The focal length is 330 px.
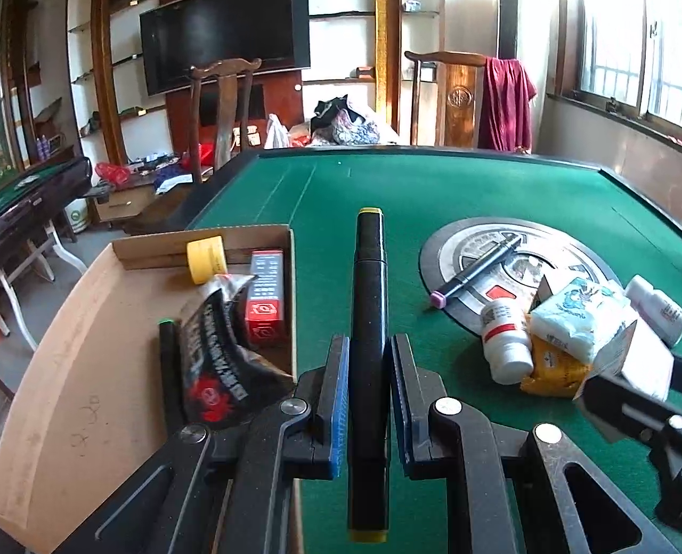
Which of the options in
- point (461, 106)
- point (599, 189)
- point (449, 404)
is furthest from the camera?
point (461, 106)

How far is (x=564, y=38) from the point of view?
4.113ft

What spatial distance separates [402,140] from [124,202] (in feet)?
6.75

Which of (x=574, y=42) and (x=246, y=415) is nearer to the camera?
(x=246, y=415)

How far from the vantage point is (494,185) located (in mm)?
477

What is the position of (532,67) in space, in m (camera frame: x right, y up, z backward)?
(1.099, 1.232, -1.399)

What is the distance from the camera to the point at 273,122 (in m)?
1.74

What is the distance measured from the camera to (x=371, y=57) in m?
1.82

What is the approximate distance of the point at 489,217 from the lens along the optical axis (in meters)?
0.38

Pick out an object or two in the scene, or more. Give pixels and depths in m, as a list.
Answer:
- black marker [367, 345]: 0.114 m
- cardboard box [104, 345]: 0.220 m

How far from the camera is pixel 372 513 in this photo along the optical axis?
3.21 inches

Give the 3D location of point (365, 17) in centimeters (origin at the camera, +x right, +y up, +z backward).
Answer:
(12.4, 168.0, -164.7)

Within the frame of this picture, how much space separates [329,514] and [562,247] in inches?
14.18

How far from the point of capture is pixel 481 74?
3.375 feet

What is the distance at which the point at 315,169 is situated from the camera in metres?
0.55

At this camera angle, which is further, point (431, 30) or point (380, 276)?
point (431, 30)

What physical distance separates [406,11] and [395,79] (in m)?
0.48

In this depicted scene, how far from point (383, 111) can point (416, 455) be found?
7.393 feet
